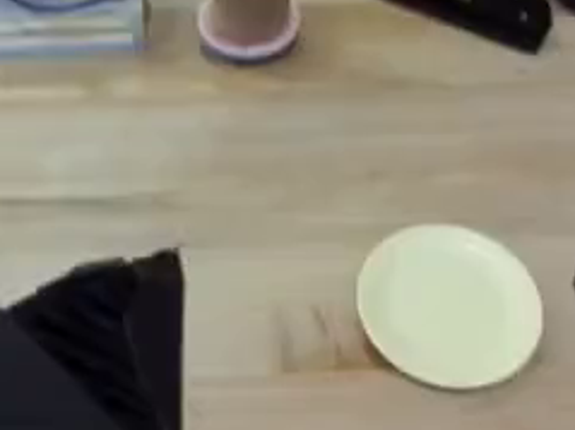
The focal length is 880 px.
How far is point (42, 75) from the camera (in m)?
0.68
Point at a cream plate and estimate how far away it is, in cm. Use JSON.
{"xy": [453, 308], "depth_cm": 55.7}
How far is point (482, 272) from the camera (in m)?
0.57
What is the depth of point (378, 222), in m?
0.60
